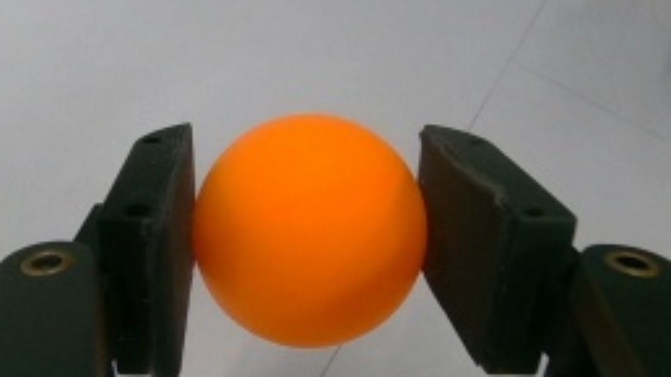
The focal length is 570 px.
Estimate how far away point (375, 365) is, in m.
0.168
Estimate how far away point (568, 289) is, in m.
0.080
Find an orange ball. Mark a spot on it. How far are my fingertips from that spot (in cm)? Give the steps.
Where the fingertips would meet: pixel (295, 197), depth ≈ 10.8 cm
Orange ball: pixel (310, 222), depth ≈ 9.6 cm
Ahead = object depth - fingertip depth = 9.6 - 10.8 = -1.2 cm
Right of the fingertips ≈ 0.2 cm
Down from the fingertips ≈ 0.5 cm
Total distance = √(ahead² + right² + down²) = √((-1.2)² + 0.2² + 0.5²) = 1.3 cm
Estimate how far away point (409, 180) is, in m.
0.105
